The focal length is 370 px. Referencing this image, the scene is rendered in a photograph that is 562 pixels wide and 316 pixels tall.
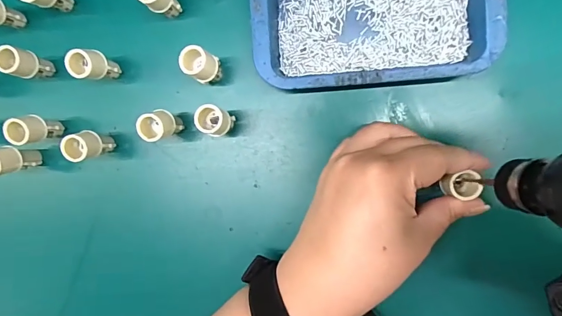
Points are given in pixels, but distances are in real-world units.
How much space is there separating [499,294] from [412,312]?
0.196 ft

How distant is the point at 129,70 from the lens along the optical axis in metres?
0.29

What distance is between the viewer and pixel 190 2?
0.28 m

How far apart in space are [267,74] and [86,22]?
0.15 m

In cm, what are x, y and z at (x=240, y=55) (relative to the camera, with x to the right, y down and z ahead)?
(-3.0, -7.7, 27.6)

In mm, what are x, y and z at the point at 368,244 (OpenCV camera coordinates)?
(47, 47, 198)

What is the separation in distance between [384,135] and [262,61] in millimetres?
95

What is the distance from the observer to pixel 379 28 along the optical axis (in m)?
0.26

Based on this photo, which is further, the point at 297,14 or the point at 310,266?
the point at 297,14

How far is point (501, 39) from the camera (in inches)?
9.07

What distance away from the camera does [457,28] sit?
0.25m

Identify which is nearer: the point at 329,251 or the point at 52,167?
the point at 329,251

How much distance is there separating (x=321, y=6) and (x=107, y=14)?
16.3 centimetres

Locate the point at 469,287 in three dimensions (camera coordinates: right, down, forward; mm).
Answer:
(135, 93, 264)

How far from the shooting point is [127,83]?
286mm

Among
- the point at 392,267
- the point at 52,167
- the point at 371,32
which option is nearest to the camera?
the point at 392,267

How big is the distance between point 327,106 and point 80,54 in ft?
0.56

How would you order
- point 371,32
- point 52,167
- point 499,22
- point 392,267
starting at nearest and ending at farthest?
point 392,267, point 499,22, point 371,32, point 52,167

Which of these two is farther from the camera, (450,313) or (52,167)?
(52,167)

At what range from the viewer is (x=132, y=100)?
28.8cm

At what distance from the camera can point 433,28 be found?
0.25 meters

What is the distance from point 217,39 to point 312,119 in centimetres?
9.5

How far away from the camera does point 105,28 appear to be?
0.28 meters
